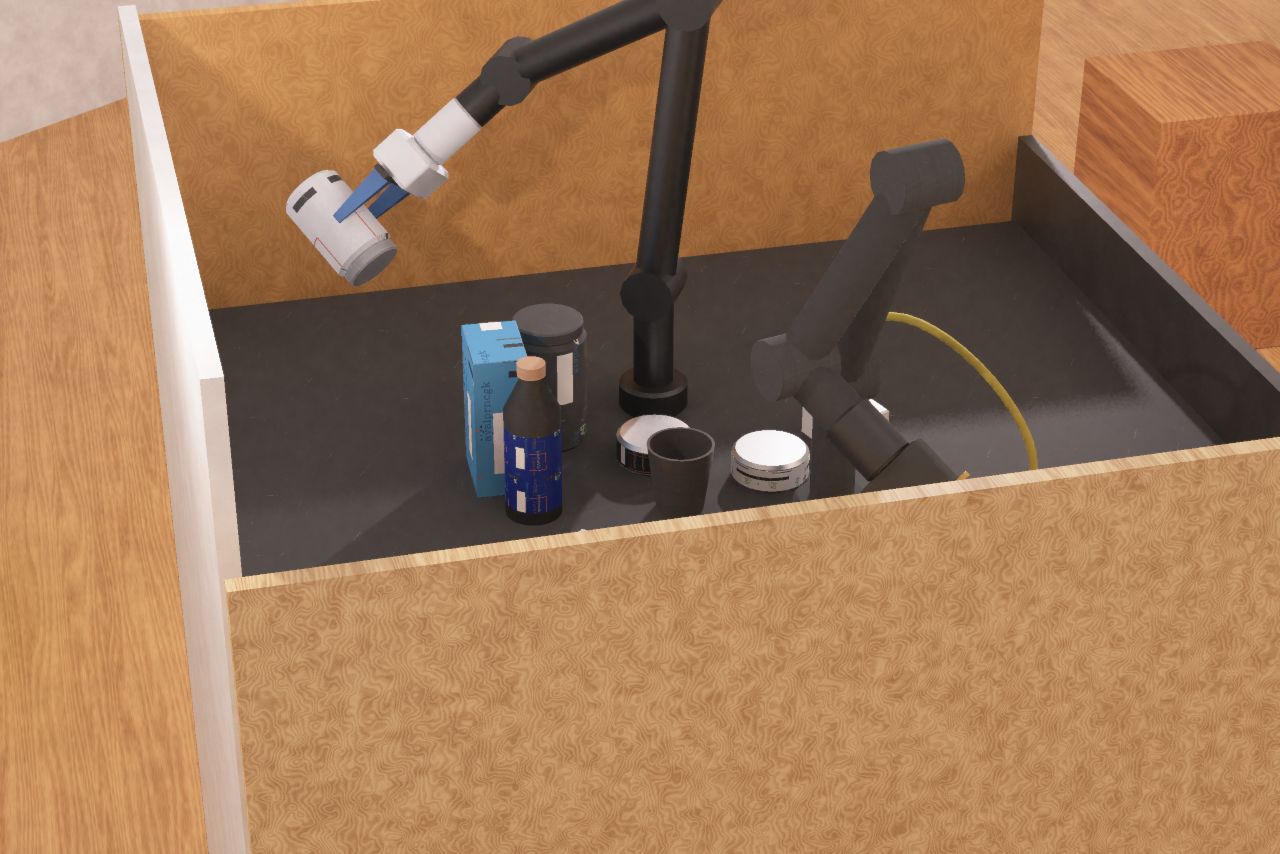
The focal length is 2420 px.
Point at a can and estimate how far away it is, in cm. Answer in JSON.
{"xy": [770, 461], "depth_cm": 262.2}
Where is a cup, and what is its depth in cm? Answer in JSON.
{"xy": [680, 470], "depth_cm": 254.5}
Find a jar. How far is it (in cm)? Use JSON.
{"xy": [345, 239], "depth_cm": 276.0}
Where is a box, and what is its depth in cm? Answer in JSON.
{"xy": [488, 398], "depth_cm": 256.3}
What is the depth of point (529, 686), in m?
2.136
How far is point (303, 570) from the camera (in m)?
2.040
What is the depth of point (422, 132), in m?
2.769
